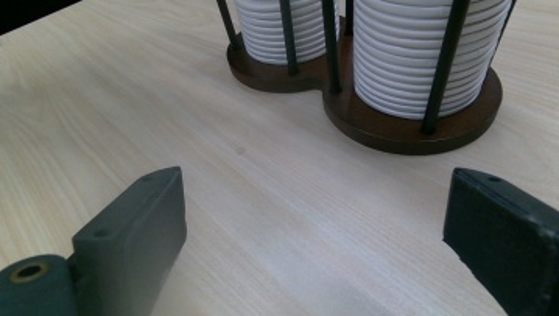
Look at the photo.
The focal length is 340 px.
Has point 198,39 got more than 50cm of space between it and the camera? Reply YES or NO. NO.
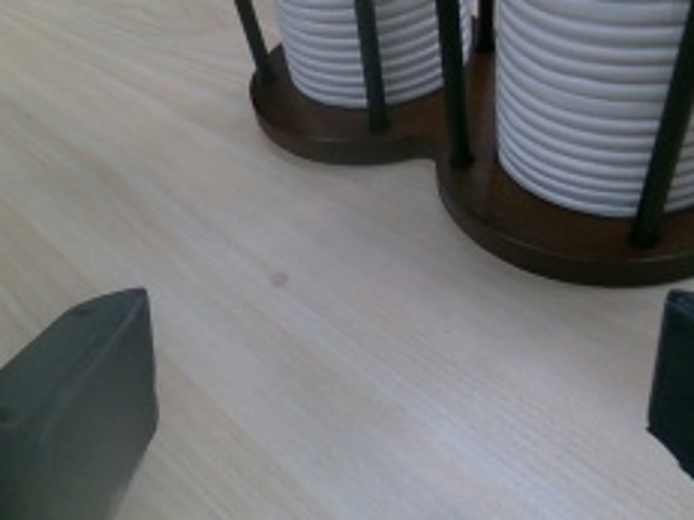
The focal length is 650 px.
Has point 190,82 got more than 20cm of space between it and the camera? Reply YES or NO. YES.
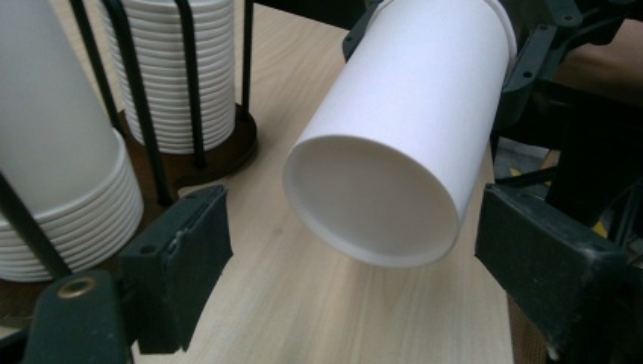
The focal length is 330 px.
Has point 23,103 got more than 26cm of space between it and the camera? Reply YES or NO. NO.
